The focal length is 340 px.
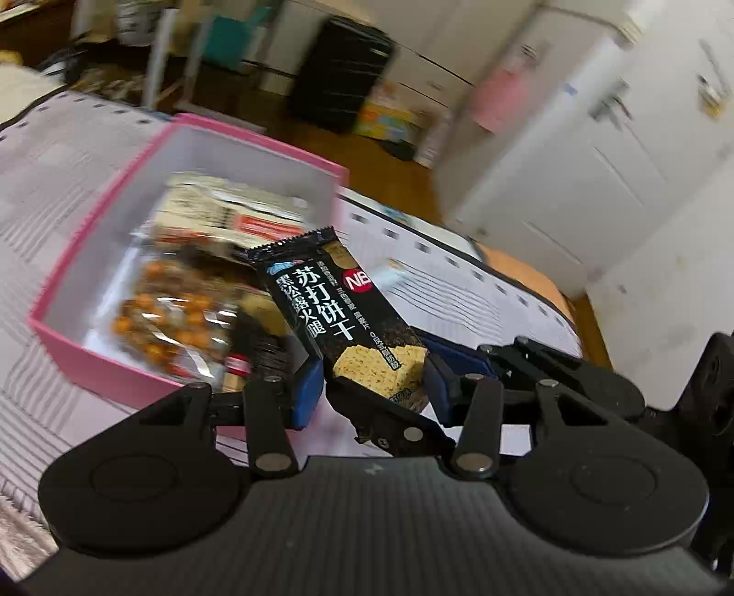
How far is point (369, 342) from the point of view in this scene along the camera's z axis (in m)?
0.152

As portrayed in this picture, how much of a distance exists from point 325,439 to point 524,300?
44.4 cm

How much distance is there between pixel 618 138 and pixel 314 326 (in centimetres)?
146.7

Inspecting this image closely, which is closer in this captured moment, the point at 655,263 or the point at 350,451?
the point at 350,451

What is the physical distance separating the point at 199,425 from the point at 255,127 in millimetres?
1313

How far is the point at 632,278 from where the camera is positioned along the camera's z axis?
1.398 meters

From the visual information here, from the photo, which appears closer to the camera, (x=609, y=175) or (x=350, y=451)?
(x=350, y=451)

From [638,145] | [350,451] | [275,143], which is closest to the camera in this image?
[350,451]

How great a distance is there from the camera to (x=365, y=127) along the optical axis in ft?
5.113

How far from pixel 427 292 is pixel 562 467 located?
1.354ft

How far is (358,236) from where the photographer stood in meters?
0.469

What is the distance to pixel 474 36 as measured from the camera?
1278 mm

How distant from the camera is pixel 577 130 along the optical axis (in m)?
1.042

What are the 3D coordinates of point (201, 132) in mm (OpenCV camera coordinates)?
(-187, -167, 316)

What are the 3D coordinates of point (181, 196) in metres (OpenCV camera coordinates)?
(-0.167, -0.077, 0.260)

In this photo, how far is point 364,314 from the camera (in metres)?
0.160

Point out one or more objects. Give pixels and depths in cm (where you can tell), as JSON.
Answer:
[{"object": "white door", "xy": [596, 151], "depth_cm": 108.8}, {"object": "striped pink-and-white cover", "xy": [60, 151]}, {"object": "black soda-cracker packet", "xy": [334, 312], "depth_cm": 15.9}, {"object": "pink box", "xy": [92, 361], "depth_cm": 14.7}, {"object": "pale packet", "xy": [229, 206], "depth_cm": 29.1}, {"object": "black bin", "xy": [339, 74], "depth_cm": 124.1}]

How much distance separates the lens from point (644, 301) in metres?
1.300
